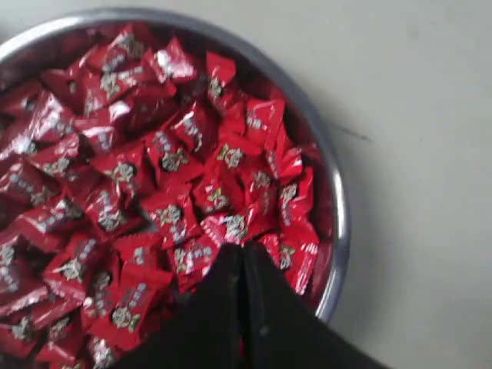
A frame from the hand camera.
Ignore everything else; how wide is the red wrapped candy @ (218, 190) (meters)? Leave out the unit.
0.026
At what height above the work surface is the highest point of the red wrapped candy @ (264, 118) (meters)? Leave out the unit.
0.030
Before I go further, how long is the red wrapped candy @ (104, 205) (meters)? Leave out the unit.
0.029
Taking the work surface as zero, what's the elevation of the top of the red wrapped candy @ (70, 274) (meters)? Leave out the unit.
0.025
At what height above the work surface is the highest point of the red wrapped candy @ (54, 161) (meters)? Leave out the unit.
0.025
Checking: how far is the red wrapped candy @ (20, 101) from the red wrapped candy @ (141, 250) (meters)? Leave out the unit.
0.109
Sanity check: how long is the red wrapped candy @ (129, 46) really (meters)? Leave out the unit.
0.037
